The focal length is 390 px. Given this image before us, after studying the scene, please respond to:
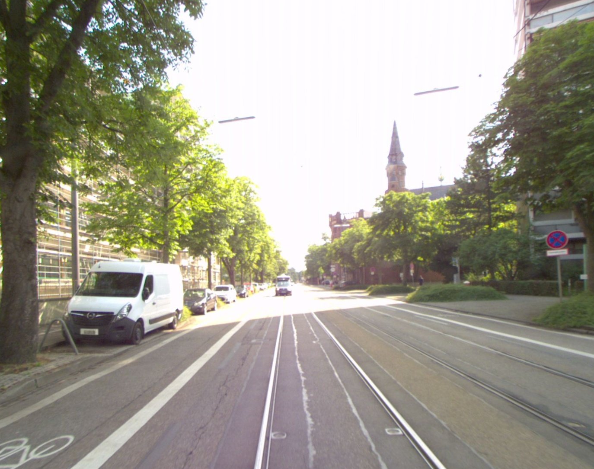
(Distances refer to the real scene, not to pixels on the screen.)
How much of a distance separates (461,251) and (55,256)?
1432 inches

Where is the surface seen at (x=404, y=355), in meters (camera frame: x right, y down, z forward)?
(2.45, 2.77, 8.81)

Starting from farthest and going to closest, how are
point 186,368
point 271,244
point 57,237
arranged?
point 271,244, point 57,237, point 186,368

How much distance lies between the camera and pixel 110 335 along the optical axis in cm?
986

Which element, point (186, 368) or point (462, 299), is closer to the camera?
point (186, 368)

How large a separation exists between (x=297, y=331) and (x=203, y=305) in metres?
8.48

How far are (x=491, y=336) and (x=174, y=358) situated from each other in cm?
880

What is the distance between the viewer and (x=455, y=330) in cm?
1273

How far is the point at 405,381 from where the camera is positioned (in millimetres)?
6481

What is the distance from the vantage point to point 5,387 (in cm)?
611

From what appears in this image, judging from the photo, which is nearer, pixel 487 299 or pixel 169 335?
pixel 169 335

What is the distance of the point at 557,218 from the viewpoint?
1279 inches

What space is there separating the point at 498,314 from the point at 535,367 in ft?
35.9

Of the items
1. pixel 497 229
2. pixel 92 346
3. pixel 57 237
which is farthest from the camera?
pixel 497 229

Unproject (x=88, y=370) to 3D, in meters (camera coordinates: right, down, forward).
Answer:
(-4.41, 2.86, 7.86)

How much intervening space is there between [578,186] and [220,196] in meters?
12.8

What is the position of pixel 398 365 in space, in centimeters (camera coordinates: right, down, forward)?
(201, 262, 762)

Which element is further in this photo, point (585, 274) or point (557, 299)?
point (585, 274)

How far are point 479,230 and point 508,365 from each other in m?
32.7

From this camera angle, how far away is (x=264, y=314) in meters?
19.7

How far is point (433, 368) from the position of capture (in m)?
7.46

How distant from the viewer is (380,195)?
39492mm

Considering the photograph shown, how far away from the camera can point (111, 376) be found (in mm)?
7465
